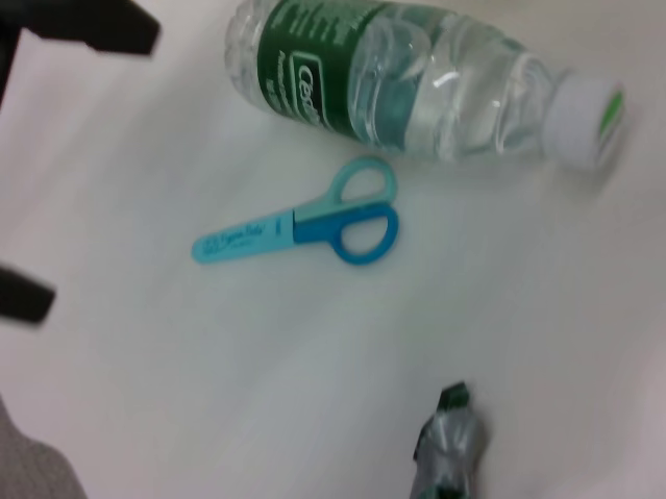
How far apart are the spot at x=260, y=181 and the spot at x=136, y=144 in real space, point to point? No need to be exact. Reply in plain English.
As the crow flies, the spot at x=260, y=181 to the spot at x=136, y=144 is 108 mm.
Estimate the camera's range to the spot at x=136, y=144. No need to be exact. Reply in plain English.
Relative to the camera, the spot at x=136, y=144 sits at a depth of 399 mm.
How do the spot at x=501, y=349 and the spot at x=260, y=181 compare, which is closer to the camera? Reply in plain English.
Looking at the spot at x=501, y=349 and the spot at x=260, y=181, the camera sits closer to the spot at x=501, y=349.
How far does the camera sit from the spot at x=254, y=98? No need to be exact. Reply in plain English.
The distance from the camera to the spot at x=254, y=98 is 302 mm.
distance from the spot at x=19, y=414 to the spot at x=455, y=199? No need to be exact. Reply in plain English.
The distance from the spot at x=19, y=414 to the spot at x=455, y=199 is 291 mm.
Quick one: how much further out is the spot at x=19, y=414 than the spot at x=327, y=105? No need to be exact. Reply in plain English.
The extra depth of the spot at x=19, y=414 over the spot at x=327, y=105 is 117 mm.
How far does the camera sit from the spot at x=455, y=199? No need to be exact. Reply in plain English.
From where the picture was taken, the spot at x=455, y=199 is about 276 mm away.
